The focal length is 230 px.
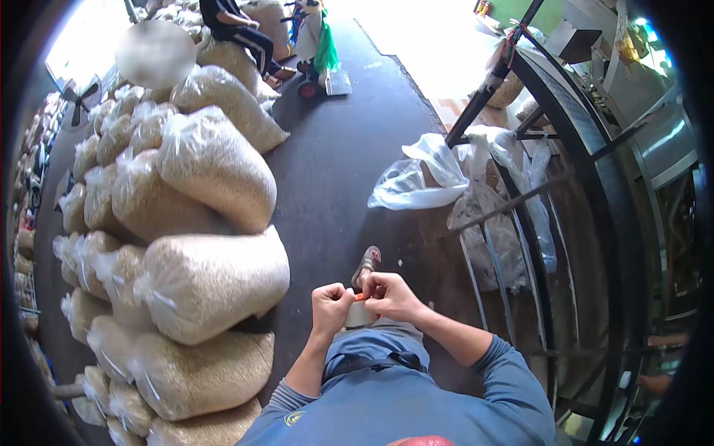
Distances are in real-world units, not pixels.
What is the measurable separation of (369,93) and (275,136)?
103.4 centimetres

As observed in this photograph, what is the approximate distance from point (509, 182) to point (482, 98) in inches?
31.39

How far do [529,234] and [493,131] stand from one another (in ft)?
3.01

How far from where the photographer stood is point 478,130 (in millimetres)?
1600

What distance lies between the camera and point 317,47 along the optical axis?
1.43 m

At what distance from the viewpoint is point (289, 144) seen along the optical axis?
5.847ft

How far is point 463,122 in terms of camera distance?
133.9 centimetres

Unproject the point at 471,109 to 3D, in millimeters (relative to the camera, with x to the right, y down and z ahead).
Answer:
(706, -719, 1182)

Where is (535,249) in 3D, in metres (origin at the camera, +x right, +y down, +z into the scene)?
(1.449, 0.213, 1.467)

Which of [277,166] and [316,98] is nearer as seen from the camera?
[277,166]

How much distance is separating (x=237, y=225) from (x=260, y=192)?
30.9 centimetres

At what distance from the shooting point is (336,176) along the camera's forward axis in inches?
67.69

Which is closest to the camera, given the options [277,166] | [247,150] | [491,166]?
[247,150]

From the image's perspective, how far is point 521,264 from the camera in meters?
1.55

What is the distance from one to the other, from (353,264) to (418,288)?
515mm

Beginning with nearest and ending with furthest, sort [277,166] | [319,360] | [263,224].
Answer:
[319,360] < [263,224] < [277,166]

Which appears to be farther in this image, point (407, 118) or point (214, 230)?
point (407, 118)

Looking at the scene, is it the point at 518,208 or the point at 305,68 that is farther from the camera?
the point at 305,68

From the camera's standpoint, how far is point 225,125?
912mm

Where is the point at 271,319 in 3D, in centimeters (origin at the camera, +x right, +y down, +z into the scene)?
(-61.2, 66.9, 142.9)

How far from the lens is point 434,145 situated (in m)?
1.76

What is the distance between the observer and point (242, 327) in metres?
1.24

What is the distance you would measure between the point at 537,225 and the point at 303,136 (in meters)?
2.24
